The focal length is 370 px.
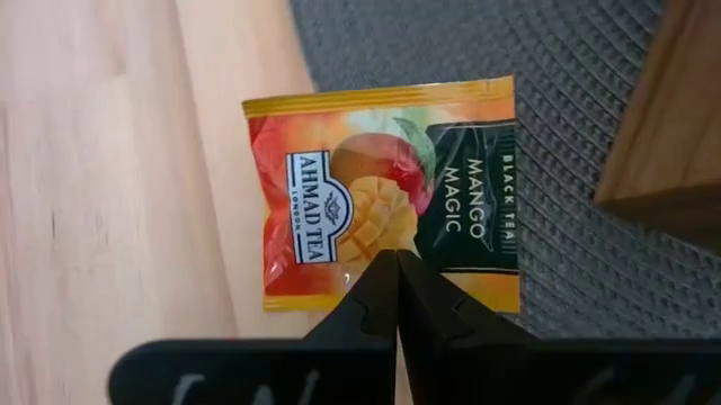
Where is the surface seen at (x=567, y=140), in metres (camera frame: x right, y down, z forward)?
(0.058, -0.019, 0.103)

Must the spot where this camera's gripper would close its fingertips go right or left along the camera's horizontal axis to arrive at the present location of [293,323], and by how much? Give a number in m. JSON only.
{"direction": "left", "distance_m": 0.031}

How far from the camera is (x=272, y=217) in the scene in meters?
0.104

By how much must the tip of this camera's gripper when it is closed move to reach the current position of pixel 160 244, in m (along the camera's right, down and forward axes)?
(-0.072, -0.007, 0.002)

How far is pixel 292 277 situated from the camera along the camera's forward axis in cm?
10.4

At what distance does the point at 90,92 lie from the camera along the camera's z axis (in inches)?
4.59

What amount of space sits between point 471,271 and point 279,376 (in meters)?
0.077

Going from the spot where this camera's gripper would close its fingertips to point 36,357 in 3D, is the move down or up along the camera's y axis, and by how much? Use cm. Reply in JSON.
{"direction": "down", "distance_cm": 2.8}

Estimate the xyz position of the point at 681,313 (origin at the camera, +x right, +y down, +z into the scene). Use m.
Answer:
(0.086, 0.029, 0.098)

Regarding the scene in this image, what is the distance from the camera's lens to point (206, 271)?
0.110 meters

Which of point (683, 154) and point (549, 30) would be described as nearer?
point (683, 154)

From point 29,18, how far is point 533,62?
16.2 cm

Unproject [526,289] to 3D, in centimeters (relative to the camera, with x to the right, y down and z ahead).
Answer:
(4.5, 2.3, 10.1)

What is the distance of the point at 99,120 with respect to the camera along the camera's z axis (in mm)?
116

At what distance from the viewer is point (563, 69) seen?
0.343 ft

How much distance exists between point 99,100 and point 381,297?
0.111 meters

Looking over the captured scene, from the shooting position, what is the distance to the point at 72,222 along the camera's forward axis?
11.4 centimetres

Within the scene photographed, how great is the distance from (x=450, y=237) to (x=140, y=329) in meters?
0.097

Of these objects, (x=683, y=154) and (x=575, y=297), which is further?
(x=575, y=297)

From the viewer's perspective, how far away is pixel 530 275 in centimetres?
10.1

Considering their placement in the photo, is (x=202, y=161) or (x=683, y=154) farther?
(x=202, y=161)

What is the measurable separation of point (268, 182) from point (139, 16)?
7.3cm

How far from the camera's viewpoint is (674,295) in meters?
0.099

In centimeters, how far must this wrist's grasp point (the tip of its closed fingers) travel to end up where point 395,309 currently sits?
3.9

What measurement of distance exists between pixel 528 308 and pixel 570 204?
32 mm
